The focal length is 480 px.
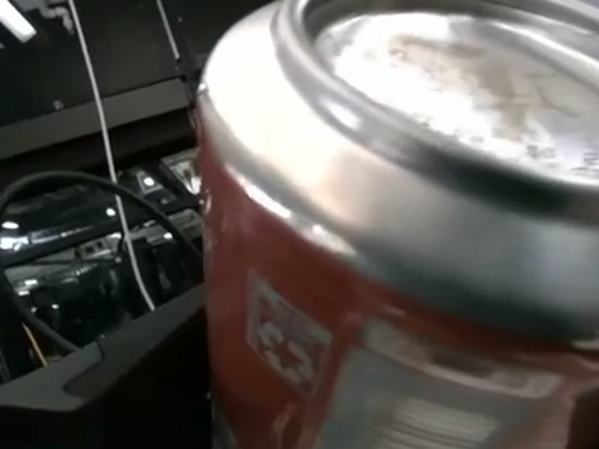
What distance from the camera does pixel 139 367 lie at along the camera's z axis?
7.1 cm

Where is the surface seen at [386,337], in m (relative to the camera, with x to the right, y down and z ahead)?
(0.010, 0.014, 0.057)

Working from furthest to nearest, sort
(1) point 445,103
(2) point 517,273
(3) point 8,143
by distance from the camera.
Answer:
(3) point 8,143 → (1) point 445,103 → (2) point 517,273

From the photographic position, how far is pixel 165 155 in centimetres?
430.5

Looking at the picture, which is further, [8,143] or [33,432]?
[8,143]

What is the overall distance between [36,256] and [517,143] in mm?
3876

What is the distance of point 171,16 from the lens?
175.08 inches

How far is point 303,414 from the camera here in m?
0.070

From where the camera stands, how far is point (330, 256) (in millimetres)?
55

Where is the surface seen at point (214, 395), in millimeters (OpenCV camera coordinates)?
(-15, 31, 87)

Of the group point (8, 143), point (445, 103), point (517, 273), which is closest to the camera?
point (517, 273)

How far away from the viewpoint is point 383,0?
8.2 centimetres

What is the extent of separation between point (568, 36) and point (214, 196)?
6.8cm

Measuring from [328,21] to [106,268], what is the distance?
3.662 meters

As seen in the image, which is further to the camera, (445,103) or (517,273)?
(445,103)

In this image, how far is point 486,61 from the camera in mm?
79

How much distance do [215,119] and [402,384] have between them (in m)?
0.042

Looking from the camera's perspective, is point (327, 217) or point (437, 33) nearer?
point (327, 217)

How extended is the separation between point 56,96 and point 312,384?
16.103ft

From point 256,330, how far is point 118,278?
3.632 meters

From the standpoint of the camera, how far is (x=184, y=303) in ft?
0.307

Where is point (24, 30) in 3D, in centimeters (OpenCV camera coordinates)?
(-149.2, -105.6, 263.2)

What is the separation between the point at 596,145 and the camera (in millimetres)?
66
